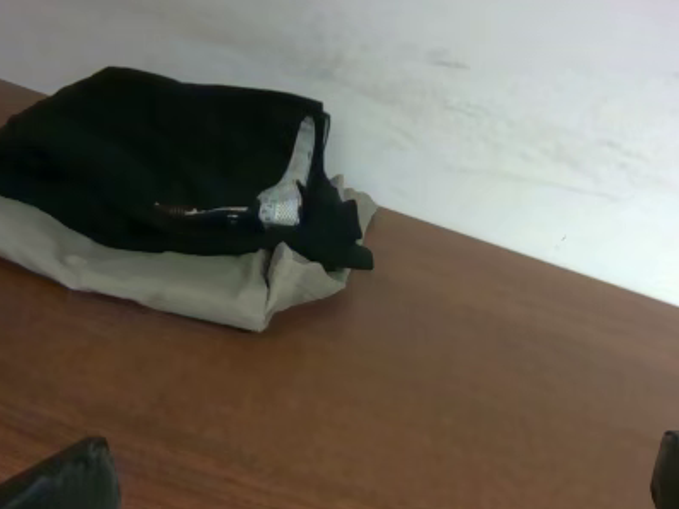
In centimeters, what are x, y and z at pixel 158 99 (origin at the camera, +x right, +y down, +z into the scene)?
(-17.0, -14.7, 54.8)

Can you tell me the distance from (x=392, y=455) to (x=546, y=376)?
17.0 cm

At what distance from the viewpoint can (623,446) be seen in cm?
37.4

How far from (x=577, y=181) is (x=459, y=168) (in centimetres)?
12.6

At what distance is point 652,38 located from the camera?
0.50m

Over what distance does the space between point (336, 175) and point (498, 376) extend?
0.31m

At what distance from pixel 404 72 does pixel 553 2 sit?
0.15 metres

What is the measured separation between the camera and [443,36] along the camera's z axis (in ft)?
1.79

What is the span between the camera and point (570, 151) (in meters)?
0.56

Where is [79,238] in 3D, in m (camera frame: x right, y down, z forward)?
(-0.177, -0.011, 0.399)

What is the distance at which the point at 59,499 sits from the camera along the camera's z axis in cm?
8.2

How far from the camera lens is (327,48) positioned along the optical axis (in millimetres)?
577

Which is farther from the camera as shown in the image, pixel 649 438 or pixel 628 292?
pixel 628 292

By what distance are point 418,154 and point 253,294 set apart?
0.29 m

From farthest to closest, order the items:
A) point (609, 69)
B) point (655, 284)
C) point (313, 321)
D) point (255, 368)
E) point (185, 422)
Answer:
point (655, 284) → point (609, 69) → point (313, 321) → point (255, 368) → point (185, 422)

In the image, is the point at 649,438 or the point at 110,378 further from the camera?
the point at 649,438

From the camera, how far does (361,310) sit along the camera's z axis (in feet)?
1.47

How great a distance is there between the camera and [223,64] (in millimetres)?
611

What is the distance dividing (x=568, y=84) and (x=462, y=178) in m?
0.14

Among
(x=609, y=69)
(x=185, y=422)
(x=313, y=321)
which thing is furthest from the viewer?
(x=609, y=69)

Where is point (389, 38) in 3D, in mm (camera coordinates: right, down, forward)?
(51, -217, 558)

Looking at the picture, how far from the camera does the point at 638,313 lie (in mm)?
558

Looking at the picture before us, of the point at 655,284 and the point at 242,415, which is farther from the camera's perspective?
the point at 655,284
